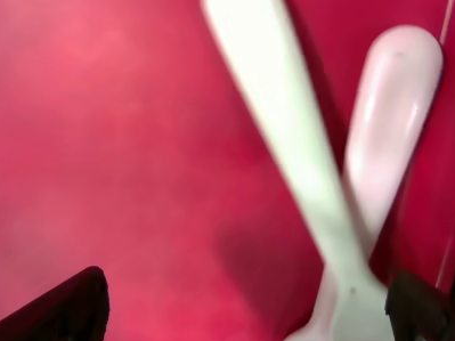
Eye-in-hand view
Q1. A list of the two items meant to run from left to right was accidentally written right to left. Which item heads that mistaken list, the shorter near 395,105 or the longer near 278,116? Answer in JSON.
A1. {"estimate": "the shorter"}

Q2. An arm moving in from the image's right side grabs the first object it reaches horizontally. Which is it, the longer near 278,116 or the shorter near 395,105? Answer in JSON.
A2. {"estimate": "the shorter"}

